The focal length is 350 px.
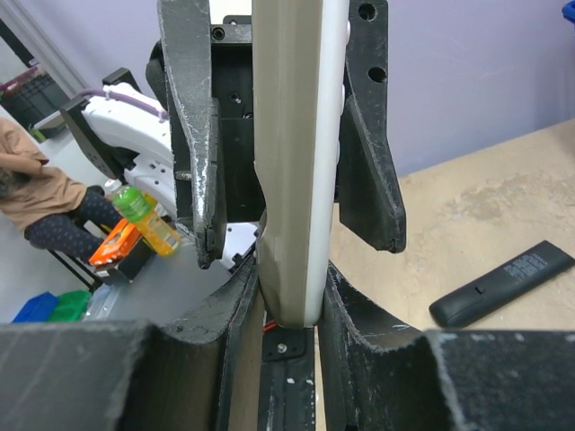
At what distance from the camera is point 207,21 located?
0.15m

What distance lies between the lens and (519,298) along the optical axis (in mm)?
439

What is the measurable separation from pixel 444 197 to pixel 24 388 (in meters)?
0.66

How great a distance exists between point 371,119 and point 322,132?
0.166ft

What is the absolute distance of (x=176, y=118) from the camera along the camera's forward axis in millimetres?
155

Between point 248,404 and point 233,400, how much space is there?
24 mm

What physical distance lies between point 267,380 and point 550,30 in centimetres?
71.1

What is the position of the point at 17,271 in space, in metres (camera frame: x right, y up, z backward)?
(-1.726, -0.316, -2.174)

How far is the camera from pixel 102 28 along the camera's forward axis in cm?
58.8

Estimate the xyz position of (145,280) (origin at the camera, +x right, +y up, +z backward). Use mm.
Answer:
(-354, -142, -838)

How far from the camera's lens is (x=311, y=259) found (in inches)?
3.93

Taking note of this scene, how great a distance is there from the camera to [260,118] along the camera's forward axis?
8.9 centimetres

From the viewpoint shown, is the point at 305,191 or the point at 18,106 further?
the point at 18,106

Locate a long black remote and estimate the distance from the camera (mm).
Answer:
(503,283), 444 mm

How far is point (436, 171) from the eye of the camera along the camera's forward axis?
26.82 inches

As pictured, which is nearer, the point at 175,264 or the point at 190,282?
the point at 190,282

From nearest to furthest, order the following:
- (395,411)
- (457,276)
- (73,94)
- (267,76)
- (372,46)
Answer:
(395,411)
(267,76)
(372,46)
(457,276)
(73,94)

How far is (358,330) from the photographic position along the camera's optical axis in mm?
72
